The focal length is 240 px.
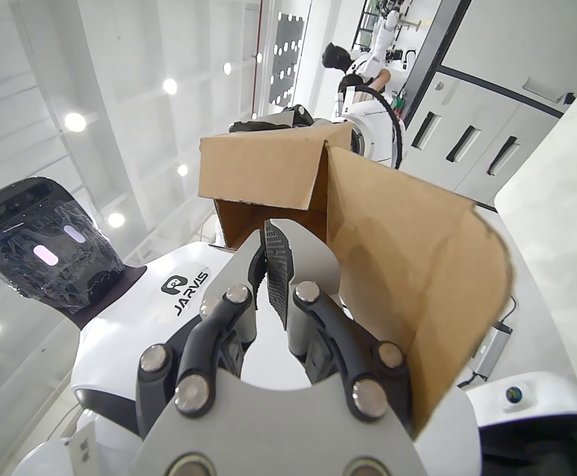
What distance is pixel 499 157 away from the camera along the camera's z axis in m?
0.767

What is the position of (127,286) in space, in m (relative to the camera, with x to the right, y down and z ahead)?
(-0.269, 0.081, 0.380)

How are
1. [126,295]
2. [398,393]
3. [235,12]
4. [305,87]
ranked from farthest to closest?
[305,87], [235,12], [126,295], [398,393]

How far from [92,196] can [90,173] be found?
0.381 metres

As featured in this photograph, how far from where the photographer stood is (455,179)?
2.850 ft

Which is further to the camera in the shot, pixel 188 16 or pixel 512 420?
pixel 188 16

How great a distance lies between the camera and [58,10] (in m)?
2.757

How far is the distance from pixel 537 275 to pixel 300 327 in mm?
514

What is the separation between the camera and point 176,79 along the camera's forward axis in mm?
4437

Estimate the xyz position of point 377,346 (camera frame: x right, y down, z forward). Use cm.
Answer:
(2.7, 3.4, 7.3)

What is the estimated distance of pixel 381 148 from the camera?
0.325 m

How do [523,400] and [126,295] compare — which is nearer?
[126,295]

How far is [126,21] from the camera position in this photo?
337.9 cm

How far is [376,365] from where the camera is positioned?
6.8 cm

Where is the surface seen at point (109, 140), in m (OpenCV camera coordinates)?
(-2.977, -1.605, 3.732)

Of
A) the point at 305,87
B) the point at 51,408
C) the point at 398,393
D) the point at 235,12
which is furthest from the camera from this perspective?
the point at 305,87

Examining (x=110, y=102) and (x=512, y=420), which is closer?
(x=512, y=420)

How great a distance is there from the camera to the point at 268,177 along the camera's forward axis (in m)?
0.131

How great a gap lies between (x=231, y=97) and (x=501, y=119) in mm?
6564

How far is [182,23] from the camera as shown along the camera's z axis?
4.170 meters

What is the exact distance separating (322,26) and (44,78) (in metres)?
5.847

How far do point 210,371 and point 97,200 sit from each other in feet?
16.764

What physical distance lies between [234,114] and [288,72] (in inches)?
76.63
